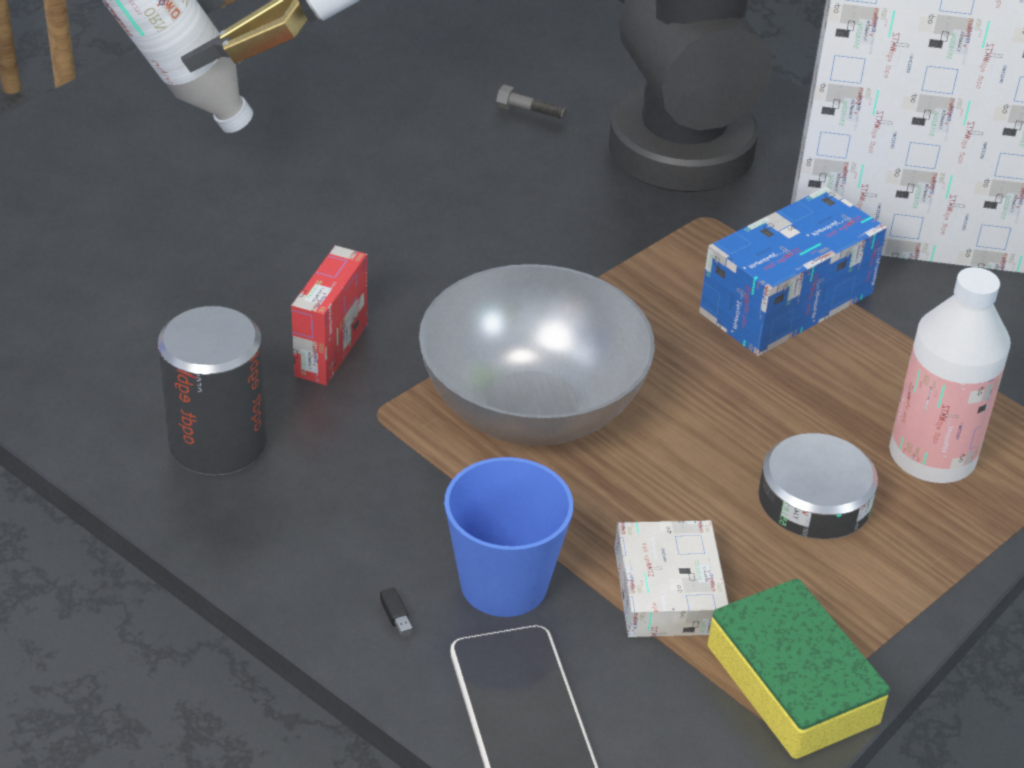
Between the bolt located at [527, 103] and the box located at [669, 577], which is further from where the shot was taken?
bolt

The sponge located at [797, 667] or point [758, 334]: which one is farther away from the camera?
point [758, 334]

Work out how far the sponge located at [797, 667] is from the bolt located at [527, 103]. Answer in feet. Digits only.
2.4

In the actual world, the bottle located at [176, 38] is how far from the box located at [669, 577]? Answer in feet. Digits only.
1.9

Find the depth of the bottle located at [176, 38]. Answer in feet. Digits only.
4.9

